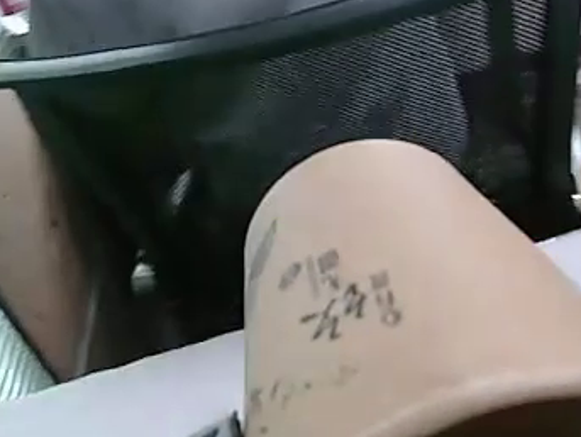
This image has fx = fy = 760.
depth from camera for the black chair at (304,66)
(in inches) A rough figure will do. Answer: ~27 in
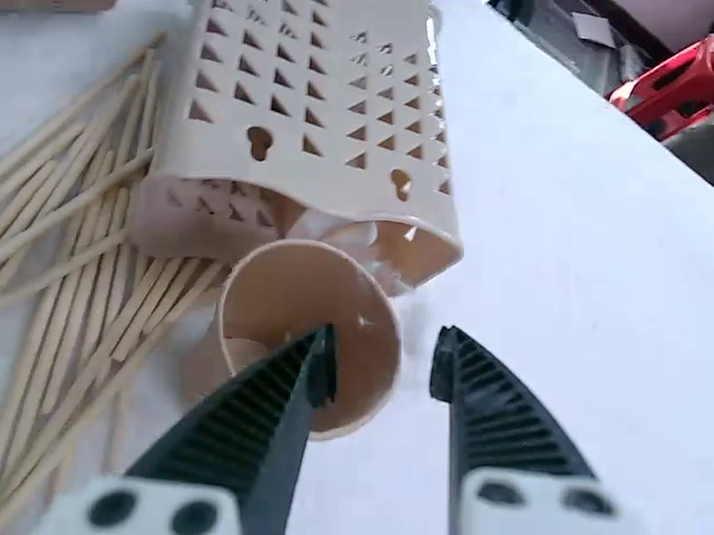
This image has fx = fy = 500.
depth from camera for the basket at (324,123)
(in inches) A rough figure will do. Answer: ~8 in
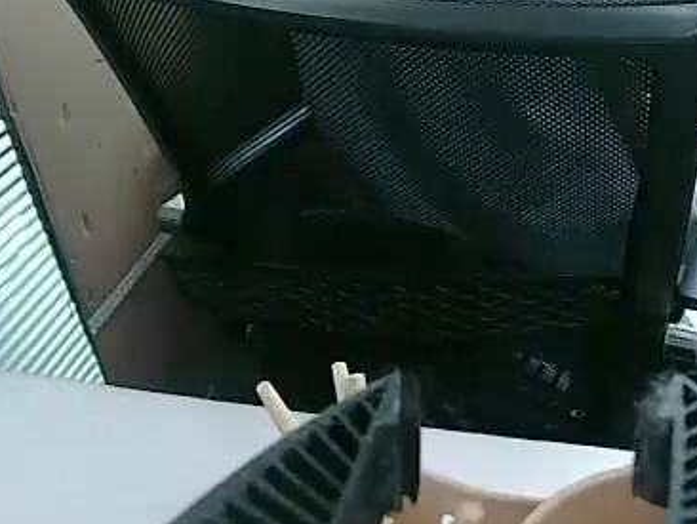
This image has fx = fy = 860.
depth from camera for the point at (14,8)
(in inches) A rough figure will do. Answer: ~43 in
